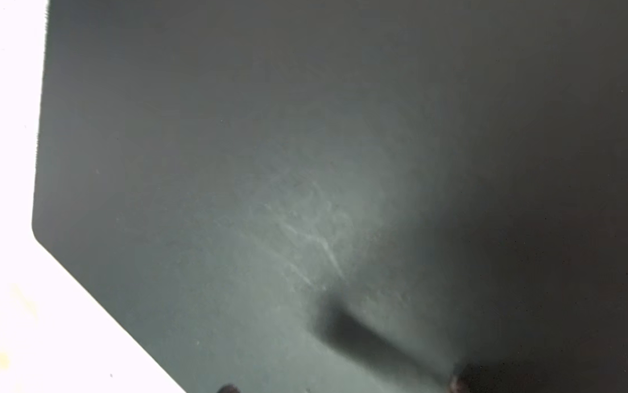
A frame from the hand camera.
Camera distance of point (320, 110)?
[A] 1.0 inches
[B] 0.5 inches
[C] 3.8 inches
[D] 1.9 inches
[C]
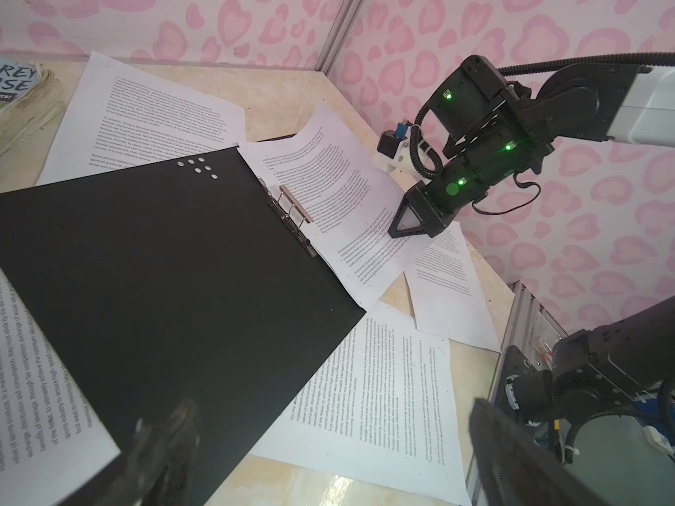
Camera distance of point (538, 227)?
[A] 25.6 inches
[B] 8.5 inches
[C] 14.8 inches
[A]
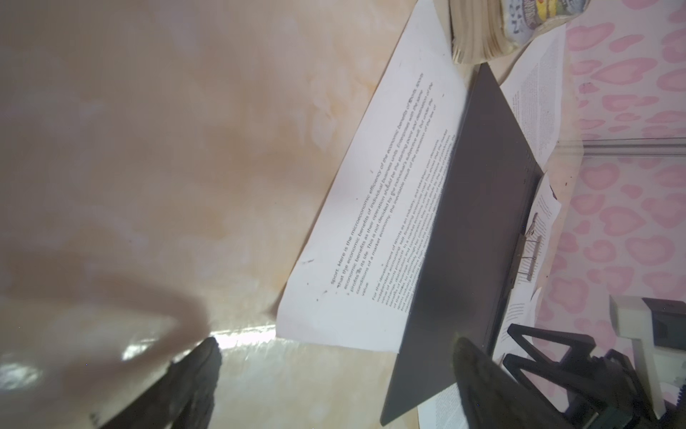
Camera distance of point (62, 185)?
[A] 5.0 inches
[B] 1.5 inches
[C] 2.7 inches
[C]
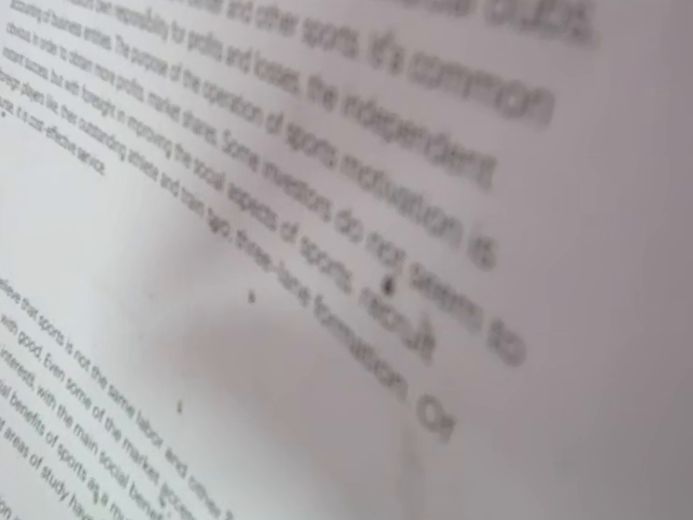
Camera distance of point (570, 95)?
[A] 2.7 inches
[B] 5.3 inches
[A]
